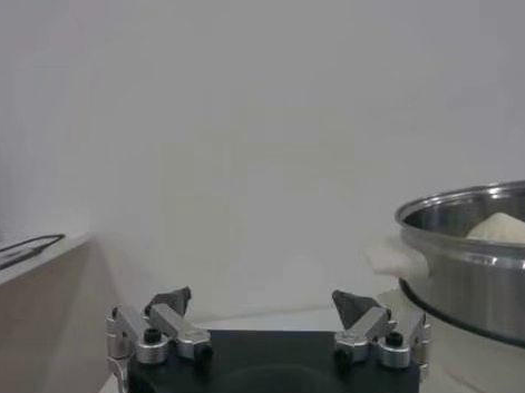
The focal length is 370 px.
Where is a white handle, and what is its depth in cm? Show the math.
Pixel: (395, 259)
Endpoints: (369, 264), (421, 254)
Size in pixels = √((421 - 369)² + (264 - 254)²) = 53 px
Actual size ≈ 4.4 cm
Distance from the camera = focal length × actual size / size in pixels = 370 × 4.4 / 53 = 30.7 cm
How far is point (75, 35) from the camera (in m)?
0.667
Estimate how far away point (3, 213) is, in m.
0.726
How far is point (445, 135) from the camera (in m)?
0.627
